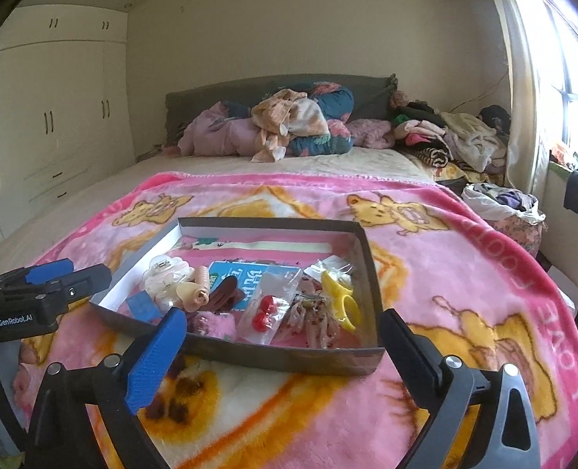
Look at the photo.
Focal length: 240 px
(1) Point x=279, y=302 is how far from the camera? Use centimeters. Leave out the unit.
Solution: 20.0
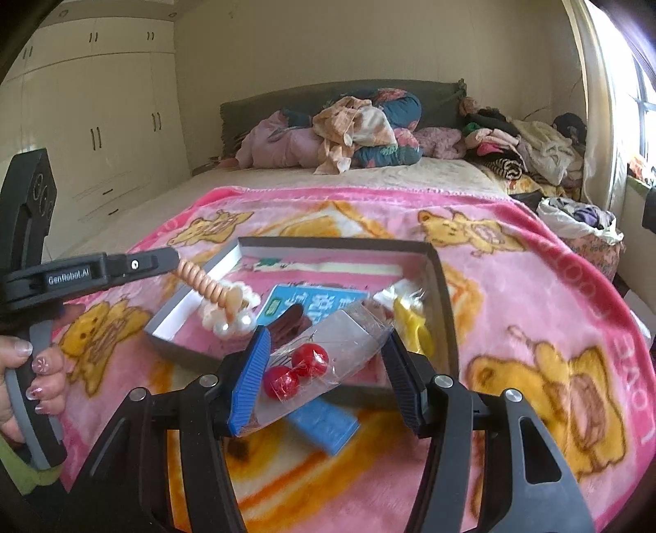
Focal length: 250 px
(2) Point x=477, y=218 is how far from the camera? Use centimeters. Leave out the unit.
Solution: 47.9
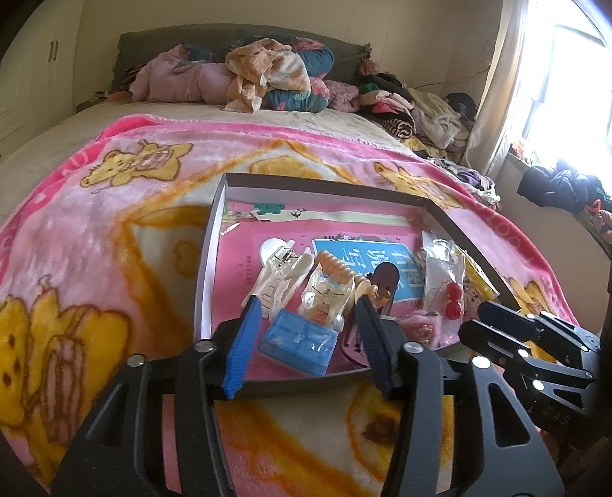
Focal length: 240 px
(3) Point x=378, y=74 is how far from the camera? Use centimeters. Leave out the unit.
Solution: 148.7
